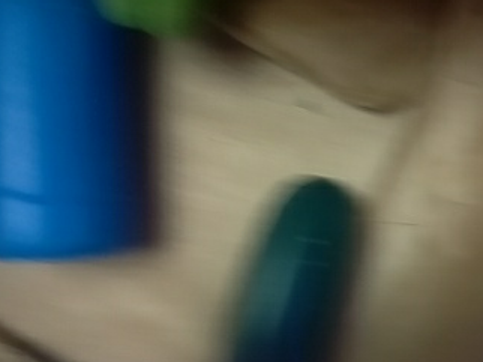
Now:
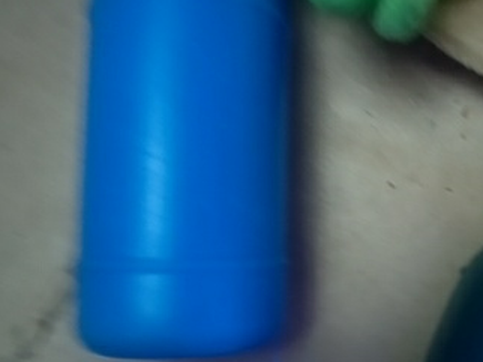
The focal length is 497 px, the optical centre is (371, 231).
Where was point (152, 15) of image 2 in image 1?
[18, 33]
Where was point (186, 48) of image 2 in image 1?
[41, 53]
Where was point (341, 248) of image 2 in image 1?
[184, 188]
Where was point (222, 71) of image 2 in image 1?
[67, 66]
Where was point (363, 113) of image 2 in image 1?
[197, 87]
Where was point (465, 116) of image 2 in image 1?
[274, 86]
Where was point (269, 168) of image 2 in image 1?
[106, 131]
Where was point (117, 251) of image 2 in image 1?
[3, 188]
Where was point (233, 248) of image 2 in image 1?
[79, 184]
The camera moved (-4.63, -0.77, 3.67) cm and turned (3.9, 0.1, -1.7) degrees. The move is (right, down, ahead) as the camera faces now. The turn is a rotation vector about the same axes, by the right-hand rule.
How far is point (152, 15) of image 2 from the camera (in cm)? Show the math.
Match in image 1: (18, 33)
Lens distortion: too large to triangulate
Depth ≈ 7.3 cm
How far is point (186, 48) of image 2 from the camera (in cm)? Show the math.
Match in image 1: (41, 53)
Lens distortion: too large to triangulate
Depth ≈ 7.3 cm
